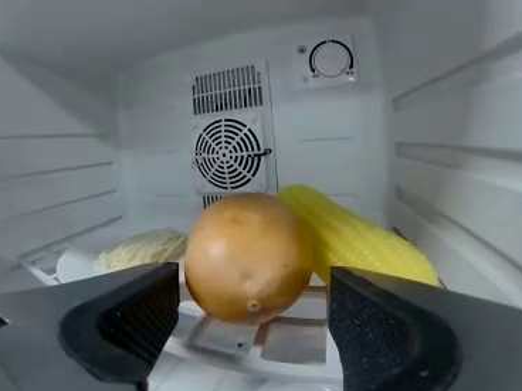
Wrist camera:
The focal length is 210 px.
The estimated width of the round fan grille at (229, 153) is 3 inches.
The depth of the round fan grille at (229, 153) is 9 inches.
